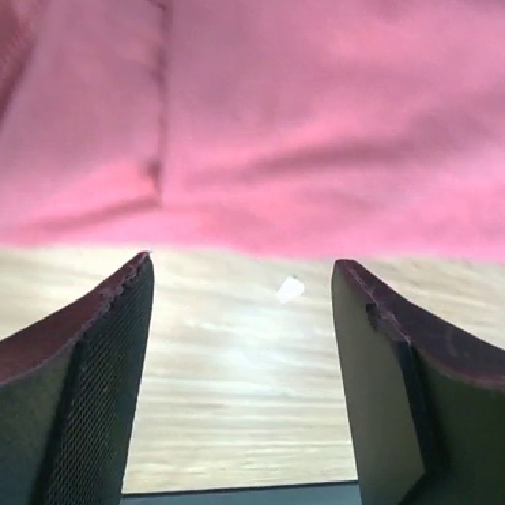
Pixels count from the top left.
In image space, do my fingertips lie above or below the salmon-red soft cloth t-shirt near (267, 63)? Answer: The fingertips appear below the salmon-red soft cloth t-shirt near (267, 63) in the photo.
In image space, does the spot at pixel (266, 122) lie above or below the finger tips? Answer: The spot at pixel (266, 122) appears above the finger tips in the camera image.
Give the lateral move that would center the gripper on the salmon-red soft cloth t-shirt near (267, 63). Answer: 0.3 inches to the right or so.
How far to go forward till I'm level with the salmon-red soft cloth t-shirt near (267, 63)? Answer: About 2.8 inches.
